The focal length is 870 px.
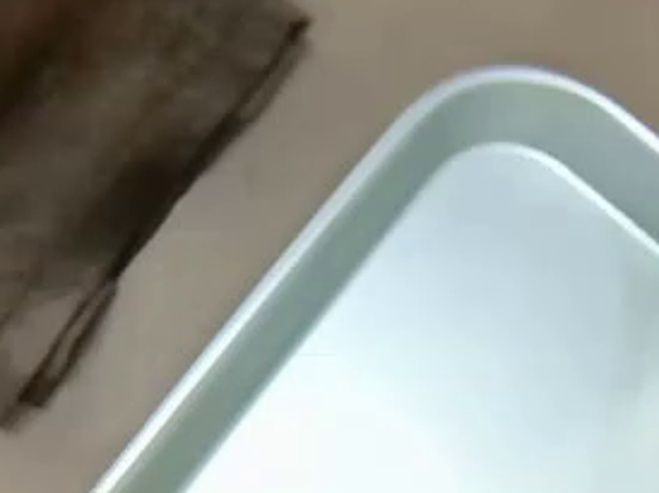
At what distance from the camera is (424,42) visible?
298mm

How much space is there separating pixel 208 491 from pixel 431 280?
0.093 meters

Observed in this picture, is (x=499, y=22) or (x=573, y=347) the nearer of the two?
(x=573, y=347)

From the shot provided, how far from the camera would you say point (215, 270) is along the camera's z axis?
0.862 ft

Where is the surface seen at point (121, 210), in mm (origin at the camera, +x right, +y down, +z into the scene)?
(-60, -11, 251)

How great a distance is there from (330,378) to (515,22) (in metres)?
0.146

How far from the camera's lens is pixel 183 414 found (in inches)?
8.79

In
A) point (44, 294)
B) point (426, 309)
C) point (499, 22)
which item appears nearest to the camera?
point (44, 294)

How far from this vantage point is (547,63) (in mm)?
302

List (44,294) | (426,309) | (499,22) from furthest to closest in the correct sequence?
1. (499,22)
2. (426,309)
3. (44,294)

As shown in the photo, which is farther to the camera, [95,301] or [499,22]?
[499,22]

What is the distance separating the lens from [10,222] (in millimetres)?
243

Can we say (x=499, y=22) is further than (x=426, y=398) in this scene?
Yes

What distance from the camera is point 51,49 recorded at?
26.4 cm

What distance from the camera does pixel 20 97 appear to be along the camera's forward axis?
0.844ft

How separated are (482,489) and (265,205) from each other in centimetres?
10.8

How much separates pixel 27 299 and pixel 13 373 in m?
0.022

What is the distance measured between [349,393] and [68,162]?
107mm

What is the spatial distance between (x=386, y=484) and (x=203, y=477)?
0.053m

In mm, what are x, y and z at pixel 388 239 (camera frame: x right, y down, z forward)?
(18, -2, 269)

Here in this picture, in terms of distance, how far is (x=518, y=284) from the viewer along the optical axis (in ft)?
0.893

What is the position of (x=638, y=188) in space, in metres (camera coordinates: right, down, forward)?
(0.101, -0.021, 0.278)

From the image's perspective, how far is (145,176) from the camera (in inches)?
10.05
